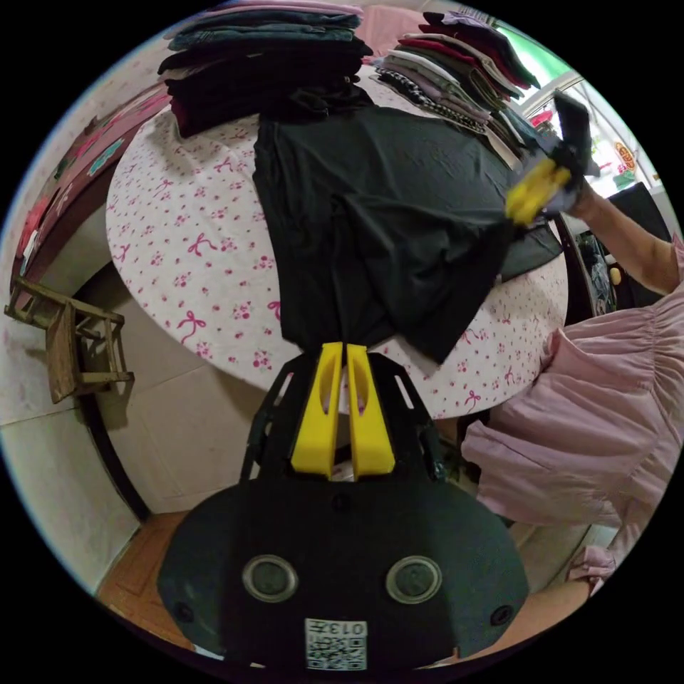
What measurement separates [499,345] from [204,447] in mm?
1351

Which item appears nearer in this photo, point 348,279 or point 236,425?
point 348,279

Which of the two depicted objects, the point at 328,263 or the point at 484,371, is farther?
the point at 484,371

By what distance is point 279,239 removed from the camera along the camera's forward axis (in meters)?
0.197

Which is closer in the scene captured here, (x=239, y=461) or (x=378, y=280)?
(x=378, y=280)

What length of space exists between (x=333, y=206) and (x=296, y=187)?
0.056 m

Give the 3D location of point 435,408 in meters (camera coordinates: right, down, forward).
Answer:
(0.118, 0.080, 0.236)

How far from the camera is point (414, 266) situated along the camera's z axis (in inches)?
8.66

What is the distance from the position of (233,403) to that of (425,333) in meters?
1.038

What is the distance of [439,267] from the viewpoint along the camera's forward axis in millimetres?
228

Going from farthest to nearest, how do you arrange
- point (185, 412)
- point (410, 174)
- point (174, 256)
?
point (185, 412)
point (410, 174)
point (174, 256)

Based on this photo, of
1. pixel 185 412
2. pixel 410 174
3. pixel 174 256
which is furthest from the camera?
pixel 185 412

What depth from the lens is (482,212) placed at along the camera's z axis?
0.274 meters

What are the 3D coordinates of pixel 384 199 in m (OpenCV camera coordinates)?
(0.053, -0.191, 0.218)

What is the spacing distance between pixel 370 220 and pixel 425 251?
0.079m

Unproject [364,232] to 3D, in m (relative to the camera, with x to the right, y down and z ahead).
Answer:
(0.023, -0.127, 0.203)

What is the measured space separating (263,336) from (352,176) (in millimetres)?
248

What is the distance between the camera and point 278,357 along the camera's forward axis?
0.196m

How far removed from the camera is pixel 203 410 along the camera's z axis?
903 millimetres

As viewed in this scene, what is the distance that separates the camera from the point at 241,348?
0.188m

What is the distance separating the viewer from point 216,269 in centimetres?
18.5

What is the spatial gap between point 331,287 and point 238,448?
3.672 feet

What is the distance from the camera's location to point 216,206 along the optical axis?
7.30 inches
